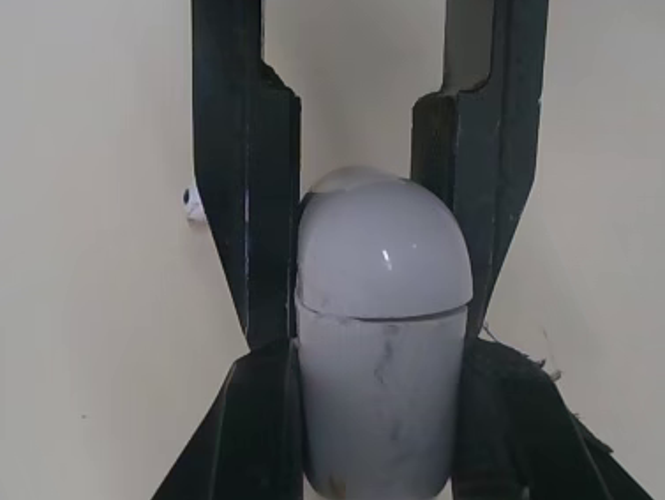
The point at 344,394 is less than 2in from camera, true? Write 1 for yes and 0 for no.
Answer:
0
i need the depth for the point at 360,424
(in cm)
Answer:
8.0cm
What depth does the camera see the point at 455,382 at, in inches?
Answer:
3.2in
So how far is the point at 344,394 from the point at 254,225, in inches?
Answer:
1.2in
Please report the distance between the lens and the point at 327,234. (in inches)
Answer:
3.3in
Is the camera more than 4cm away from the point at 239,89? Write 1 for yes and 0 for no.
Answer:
1
